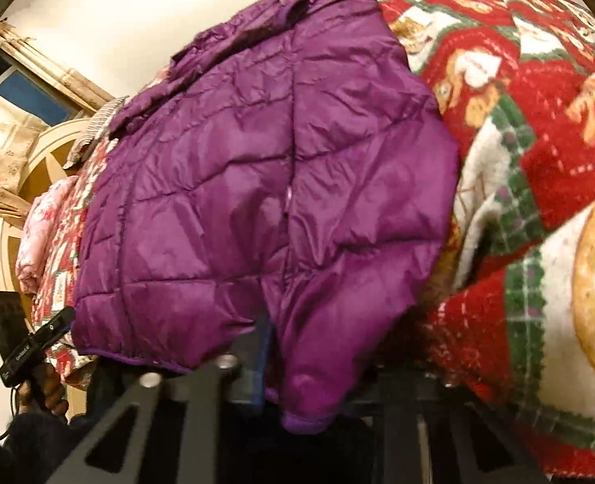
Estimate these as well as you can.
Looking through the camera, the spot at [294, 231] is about 10cm away.
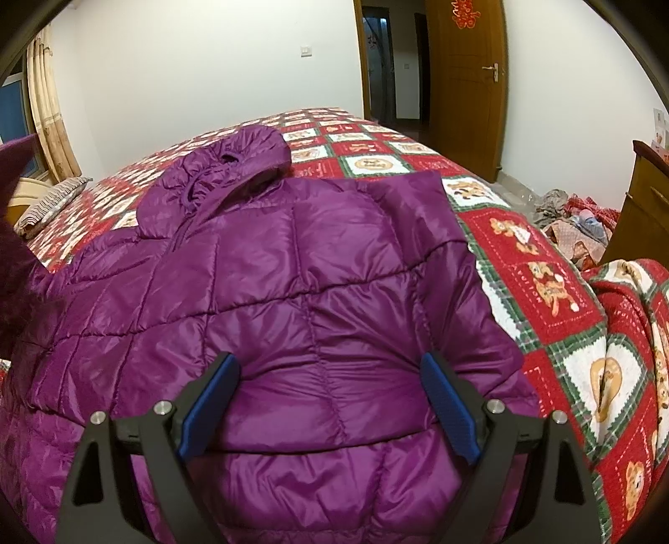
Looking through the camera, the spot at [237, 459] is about 9cm away.
